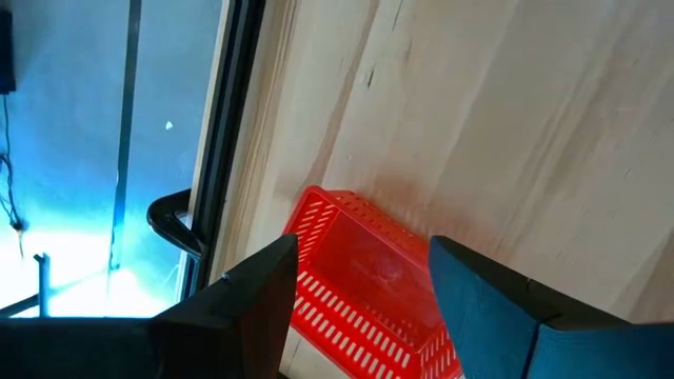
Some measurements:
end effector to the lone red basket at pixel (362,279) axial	15.7cm
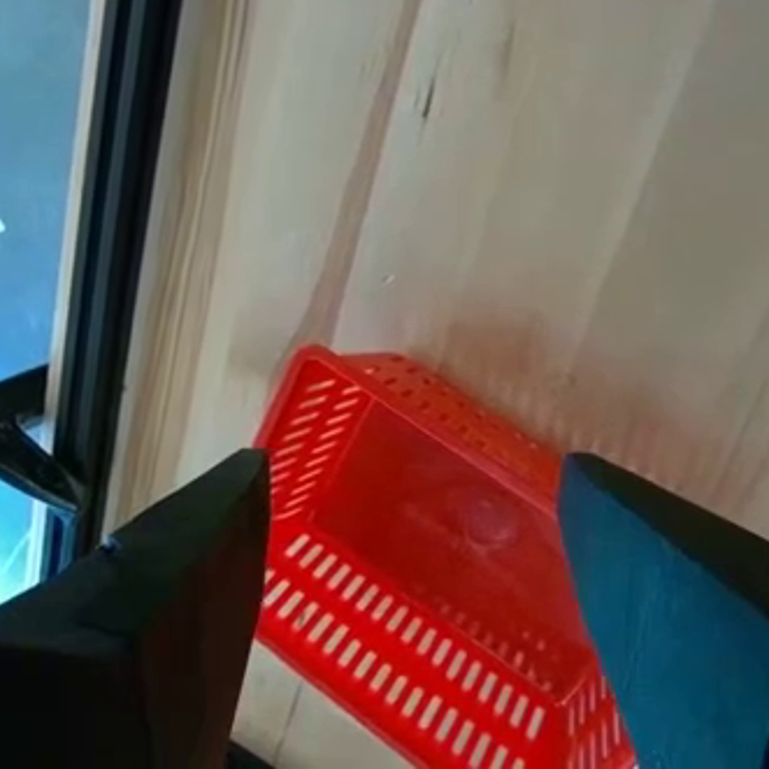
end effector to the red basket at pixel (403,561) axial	16.1cm
